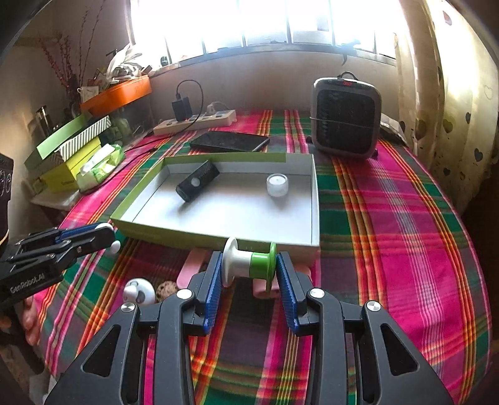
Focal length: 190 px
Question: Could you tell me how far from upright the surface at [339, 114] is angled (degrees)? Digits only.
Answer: 7

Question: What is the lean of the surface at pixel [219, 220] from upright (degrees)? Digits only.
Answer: 89

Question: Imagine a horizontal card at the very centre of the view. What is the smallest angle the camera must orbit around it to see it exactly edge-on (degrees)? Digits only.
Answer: 42

